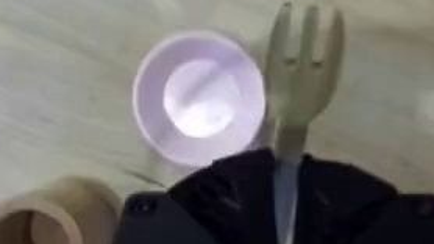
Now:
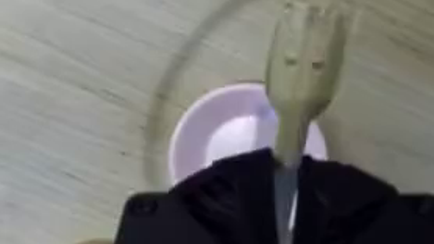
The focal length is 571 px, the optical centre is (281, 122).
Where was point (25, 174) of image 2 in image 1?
[5, 120]
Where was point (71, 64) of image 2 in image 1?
[46, 23]
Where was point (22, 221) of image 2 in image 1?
[2, 162]
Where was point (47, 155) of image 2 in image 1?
[25, 102]
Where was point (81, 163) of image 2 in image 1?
[56, 108]
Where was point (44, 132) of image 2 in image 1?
[22, 82]
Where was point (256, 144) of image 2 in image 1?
[207, 85]
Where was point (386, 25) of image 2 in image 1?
out of view
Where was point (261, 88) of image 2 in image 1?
[210, 35]
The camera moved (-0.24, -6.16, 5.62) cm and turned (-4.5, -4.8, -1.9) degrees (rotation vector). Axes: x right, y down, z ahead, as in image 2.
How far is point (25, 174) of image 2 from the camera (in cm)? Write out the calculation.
Match in image 1: (5, 120)
Lens distortion: small
Corrected for the turn = (5, 120) rotated by (4.5, 4.8, 1.9) degrees = (62, 68)
Shift in y = 68 − 174 = -106 px
Pixels from centre = 68 − 122 = -54 px
Depth = (focal length × move down − pixels from centre × move ahead) ÷ shift = (571 × (-6.16) − (-54) × 5.62) ÷ (-106) = (-3517.36 − (-303.48)) ÷ (-106) = -3213.88 ÷ (-106) = 30.3 cm
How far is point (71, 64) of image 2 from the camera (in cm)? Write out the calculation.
Match in image 1: (46, 23)
Lens distortion: small
Corrected for the turn = (46, 23) rotated by (4.5, 4.8, 1.9) degrees = (101, -27)
Shift in y = -27 − 64 = -91 px
Pixels from centre = -27 − 122 = -149 px
Depth = (focal length × move down − pixels from centre × move ahead) ÷ shift = (571 × (-6.16) − (-149) × 5.62) ÷ (-91) = (-3517.36 − (-837.38)) ÷ (-91) = -2679.98 ÷ (-91) = 29.5 cm
